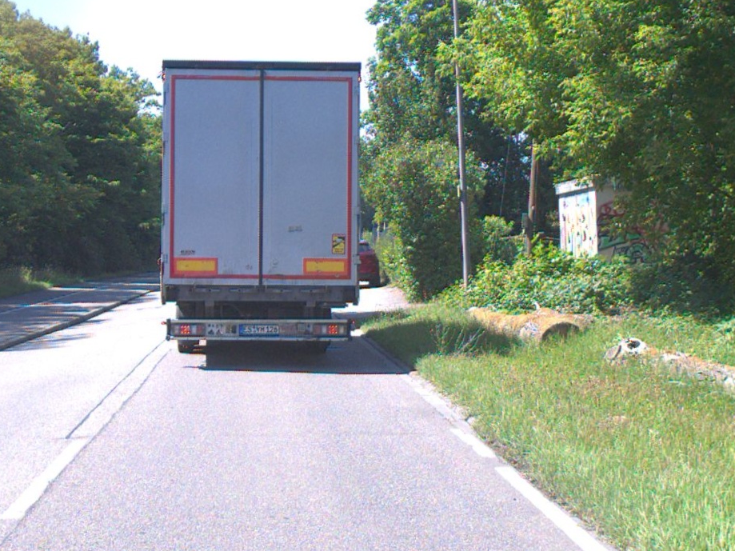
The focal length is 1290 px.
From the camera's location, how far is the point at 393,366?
16.8 metres

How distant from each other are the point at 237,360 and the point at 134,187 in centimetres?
6239

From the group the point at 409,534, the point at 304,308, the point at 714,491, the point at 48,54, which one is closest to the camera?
the point at 714,491

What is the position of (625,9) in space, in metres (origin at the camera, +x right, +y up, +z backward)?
(3.31, 3.26, -16.87)

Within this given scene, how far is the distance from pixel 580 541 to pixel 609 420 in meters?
2.83

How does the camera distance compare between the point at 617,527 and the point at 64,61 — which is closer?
the point at 617,527

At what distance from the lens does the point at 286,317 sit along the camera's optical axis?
1763 centimetres

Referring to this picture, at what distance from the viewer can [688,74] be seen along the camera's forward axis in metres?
17.6

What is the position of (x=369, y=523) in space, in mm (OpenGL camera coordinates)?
(9, -1333, -7348)

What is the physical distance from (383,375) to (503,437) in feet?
19.1

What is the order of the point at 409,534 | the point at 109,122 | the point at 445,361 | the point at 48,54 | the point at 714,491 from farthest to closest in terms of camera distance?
the point at 109,122, the point at 48,54, the point at 445,361, the point at 409,534, the point at 714,491

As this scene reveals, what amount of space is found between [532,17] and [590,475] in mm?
12208

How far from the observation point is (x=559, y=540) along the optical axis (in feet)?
22.5

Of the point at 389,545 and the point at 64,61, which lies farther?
the point at 64,61

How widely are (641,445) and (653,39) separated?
8.51m

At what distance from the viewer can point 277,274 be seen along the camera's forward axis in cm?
1615

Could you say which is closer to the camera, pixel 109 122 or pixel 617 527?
pixel 617 527

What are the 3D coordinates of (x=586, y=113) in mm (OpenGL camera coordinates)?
(2899, 2053, -17349)

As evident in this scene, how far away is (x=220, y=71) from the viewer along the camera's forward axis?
52.2 feet

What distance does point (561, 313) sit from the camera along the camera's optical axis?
16397 millimetres

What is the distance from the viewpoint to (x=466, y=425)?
36.6 feet

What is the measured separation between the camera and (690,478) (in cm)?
710

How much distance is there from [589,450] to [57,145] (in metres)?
52.5
